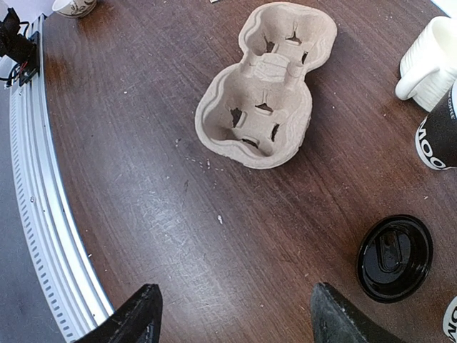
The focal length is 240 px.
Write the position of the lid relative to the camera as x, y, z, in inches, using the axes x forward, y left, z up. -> (7.8, -6.6, -3.4)
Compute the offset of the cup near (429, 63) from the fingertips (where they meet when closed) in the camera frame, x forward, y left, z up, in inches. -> (3.0, -7.6, 6.3)
